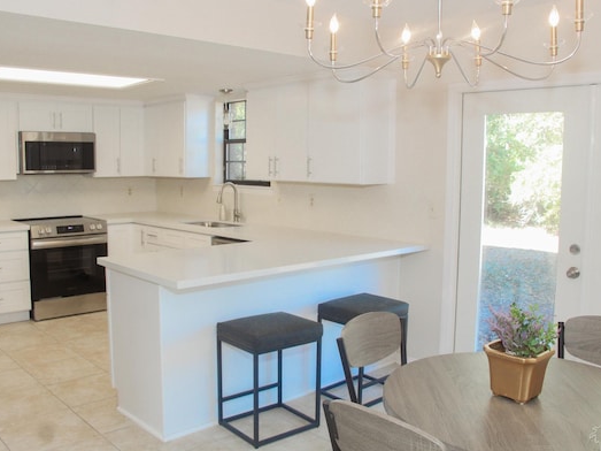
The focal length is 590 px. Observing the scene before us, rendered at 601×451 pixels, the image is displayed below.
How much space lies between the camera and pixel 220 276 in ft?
9.78

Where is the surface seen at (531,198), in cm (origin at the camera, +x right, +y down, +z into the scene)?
(140, -16, 359)

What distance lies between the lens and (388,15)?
3.71 meters

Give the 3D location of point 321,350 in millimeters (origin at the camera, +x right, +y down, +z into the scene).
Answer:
(124, 749, 3547)

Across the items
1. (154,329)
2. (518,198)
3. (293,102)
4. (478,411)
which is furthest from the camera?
(293,102)

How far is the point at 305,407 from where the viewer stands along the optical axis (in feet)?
11.7

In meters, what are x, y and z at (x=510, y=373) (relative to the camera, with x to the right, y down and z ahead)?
(0.70, 0.49, 1.97)

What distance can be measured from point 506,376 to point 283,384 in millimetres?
1880

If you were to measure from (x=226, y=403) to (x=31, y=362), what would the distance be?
179 cm

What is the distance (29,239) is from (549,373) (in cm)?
459

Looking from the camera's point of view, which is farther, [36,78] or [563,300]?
[36,78]

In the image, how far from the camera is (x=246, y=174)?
17.5 ft

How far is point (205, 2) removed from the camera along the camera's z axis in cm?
308

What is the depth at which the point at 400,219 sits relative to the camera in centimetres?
423

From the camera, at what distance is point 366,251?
3.78m

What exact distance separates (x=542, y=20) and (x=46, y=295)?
15.1ft

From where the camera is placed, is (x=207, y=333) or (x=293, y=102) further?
(x=293, y=102)

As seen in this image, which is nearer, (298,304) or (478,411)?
(478,411)

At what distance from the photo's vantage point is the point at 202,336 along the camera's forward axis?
3.24 m

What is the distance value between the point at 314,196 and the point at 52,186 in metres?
2.98

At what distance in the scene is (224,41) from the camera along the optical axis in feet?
10.5

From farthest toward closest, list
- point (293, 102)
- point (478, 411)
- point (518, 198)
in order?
1. point (293, 102)
2. point (518, 198)
3. point (478, 411)

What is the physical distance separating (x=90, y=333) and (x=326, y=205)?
7.57ft
